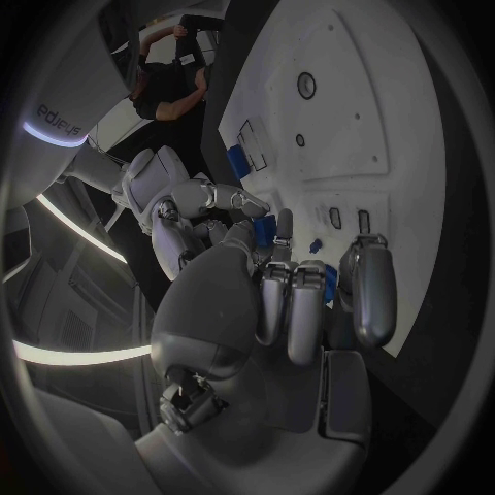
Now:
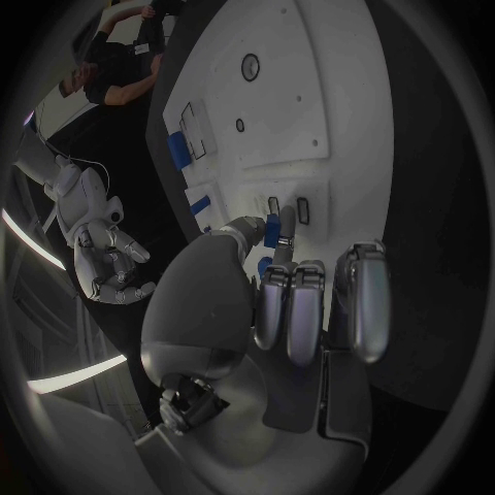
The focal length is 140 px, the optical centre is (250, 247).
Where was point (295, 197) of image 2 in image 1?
[356, 209]
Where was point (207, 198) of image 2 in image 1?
[267, 206]
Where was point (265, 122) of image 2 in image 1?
[325, 138]
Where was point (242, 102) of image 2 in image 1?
[301, 119]
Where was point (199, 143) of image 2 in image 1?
[259, 157]
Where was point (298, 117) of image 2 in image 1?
[357, 133]
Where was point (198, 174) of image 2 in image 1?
[257, 184]
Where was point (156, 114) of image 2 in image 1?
[211, 129]
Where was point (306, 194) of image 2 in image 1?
[367, 207]
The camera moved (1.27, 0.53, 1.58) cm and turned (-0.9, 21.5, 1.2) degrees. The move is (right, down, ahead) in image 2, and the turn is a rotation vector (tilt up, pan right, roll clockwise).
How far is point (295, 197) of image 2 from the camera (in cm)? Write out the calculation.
In image 1: (356, 209)
Lens distortion: too large to triangulate
Estimated depth: about 13.0 cm
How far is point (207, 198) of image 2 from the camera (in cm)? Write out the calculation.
In image 1: (267, 206)
Lens distortion: too large to triangulate
Estimated depth: about 25.0 cm
